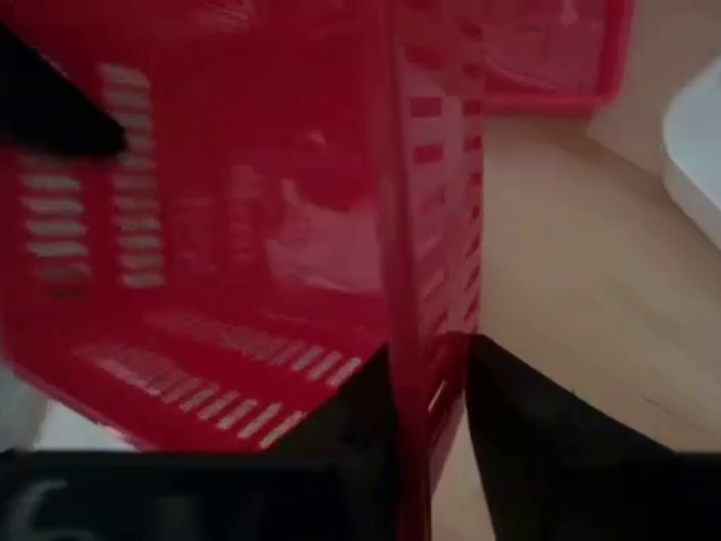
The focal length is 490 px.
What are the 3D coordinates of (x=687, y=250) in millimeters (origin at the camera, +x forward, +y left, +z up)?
(259, -184, 11)

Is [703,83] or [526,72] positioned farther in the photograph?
[526,72]

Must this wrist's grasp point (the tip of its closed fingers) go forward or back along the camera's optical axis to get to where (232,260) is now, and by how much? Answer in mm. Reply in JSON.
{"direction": "forward", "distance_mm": 89}

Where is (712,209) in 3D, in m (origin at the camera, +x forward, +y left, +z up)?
(0.222, -0.172, 0.030)

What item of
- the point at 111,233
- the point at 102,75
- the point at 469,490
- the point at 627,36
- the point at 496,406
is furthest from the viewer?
the point at 469,490

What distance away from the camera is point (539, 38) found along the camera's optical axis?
278mm

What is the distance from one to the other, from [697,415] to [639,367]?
1.52 inches

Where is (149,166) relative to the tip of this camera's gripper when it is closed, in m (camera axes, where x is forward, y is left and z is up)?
(0.085, 0.100, 0.060)

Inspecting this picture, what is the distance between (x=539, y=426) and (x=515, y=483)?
15 millimetres

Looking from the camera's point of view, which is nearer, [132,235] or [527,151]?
[132,235]

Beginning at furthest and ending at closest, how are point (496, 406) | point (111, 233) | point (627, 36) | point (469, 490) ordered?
point (469, 490) → point (627, 36) → point (111, 233) → point (496, 406)

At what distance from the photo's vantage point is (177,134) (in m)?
0.189

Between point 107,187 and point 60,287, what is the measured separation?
4.0cm

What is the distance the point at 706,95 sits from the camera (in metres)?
0.195

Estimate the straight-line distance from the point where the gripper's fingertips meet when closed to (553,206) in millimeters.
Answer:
218

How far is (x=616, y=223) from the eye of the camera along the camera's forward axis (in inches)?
10.86

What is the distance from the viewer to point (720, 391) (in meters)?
0.248

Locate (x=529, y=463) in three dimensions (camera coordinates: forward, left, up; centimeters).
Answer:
(6.7, -2.4, -2.8)

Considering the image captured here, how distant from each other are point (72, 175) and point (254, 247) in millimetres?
66

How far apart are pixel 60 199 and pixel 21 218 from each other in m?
0.013

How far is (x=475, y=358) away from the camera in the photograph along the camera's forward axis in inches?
3.60

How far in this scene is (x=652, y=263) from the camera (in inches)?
10.48

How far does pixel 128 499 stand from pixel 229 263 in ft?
0.550

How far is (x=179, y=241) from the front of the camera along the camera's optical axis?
20.2cm

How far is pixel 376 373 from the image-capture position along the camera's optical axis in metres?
0.082

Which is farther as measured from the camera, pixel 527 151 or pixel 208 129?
pixel 527 151

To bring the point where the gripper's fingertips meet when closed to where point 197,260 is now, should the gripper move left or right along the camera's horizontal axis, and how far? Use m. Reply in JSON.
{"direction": "left", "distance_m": 0.085}
